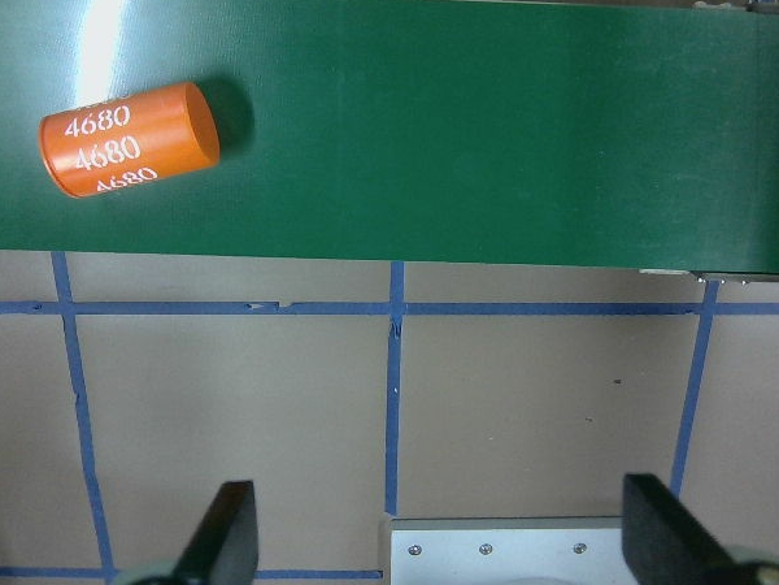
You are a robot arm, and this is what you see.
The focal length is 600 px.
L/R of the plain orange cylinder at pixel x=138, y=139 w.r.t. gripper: left
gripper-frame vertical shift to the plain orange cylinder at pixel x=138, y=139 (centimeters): 10.9 up
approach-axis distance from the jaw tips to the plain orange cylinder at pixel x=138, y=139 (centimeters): 16.5
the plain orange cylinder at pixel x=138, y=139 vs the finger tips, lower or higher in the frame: higher
